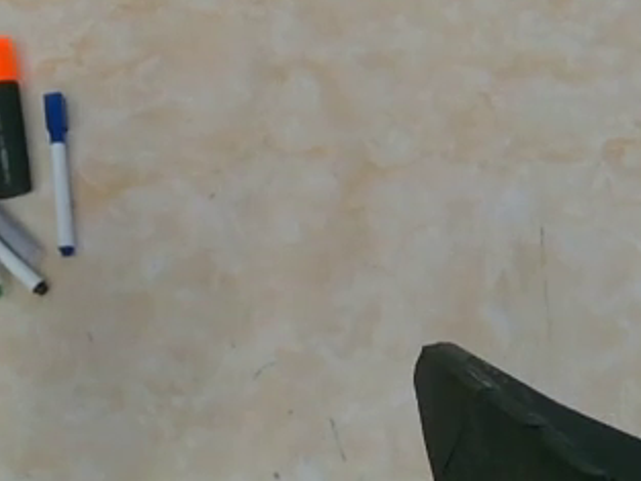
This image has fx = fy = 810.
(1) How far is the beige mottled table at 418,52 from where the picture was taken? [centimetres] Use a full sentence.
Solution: The beige mottled table at 418,52 is at a depth of 50.9 cm.
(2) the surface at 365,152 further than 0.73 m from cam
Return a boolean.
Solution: false
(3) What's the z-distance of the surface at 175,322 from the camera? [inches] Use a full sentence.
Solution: The distance from the camera to the surface at 175,322 is 18.2 in.
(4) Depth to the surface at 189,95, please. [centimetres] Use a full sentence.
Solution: Measured from the camera, the surface at 189,95 is 49.8 cm away.
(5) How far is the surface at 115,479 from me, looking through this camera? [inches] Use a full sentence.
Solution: The distance from the camera to the surface at 115,479 is 17.3 in.
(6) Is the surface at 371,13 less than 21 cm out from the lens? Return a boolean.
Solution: false
